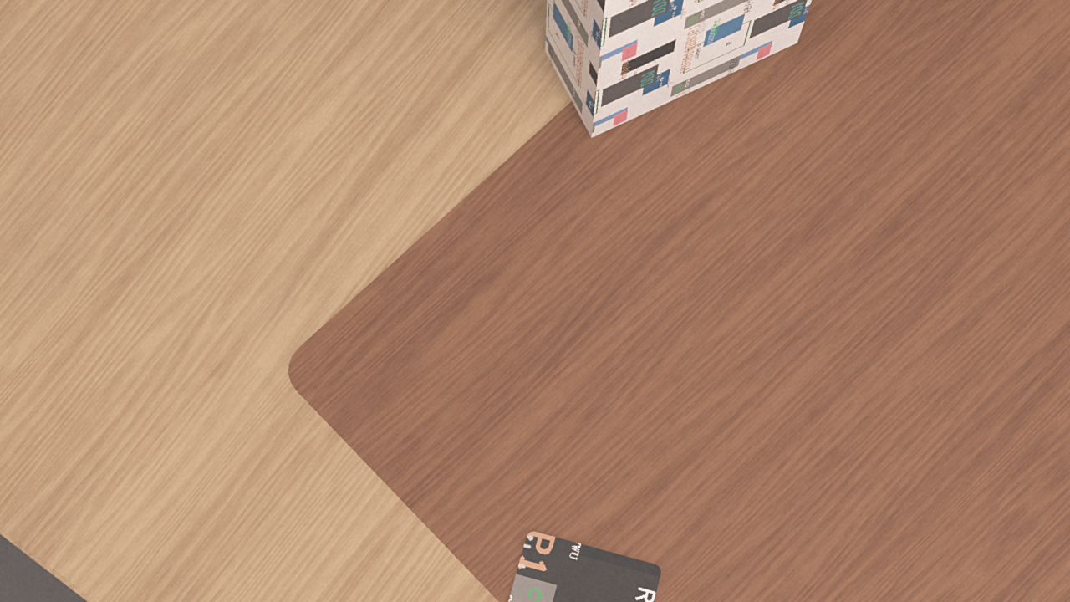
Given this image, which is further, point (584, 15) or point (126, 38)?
point (126, 38)

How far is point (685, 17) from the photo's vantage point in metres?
0.725

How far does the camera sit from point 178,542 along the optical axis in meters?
0.753

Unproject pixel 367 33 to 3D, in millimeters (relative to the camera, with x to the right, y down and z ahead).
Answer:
(-70, -112, 814)

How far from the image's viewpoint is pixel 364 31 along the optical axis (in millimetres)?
814

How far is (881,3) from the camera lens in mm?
819

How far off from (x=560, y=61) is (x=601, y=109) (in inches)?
1.23

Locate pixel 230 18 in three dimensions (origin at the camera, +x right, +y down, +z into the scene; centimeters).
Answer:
(-12.8, -11.8, 81.5)

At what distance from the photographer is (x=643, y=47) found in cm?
73.3

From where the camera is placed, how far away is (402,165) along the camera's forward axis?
79.8 centimetres

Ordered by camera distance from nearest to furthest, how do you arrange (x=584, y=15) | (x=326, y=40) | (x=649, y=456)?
1. (x=584, y=15)
2. (x=649, y=456)
3. (x=326, y=40)

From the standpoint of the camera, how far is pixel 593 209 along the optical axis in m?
0.792

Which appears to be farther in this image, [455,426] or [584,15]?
[455,426]

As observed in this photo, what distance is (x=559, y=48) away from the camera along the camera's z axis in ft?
2.562

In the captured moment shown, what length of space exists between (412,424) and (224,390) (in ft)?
0.250

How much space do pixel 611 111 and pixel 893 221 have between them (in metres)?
0.124

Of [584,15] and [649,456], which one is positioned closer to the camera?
[584,15]

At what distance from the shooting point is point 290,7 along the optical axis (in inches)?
32.16

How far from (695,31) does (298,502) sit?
0.239 metres

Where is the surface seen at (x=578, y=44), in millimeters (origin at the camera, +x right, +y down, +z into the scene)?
(17, -98, 745)

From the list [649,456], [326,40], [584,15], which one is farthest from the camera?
[326,40]

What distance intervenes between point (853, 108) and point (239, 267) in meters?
0.261
